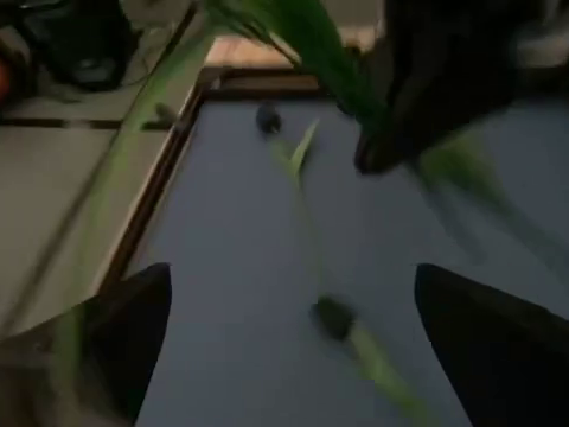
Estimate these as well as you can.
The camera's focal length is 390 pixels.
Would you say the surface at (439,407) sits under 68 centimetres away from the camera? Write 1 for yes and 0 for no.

1

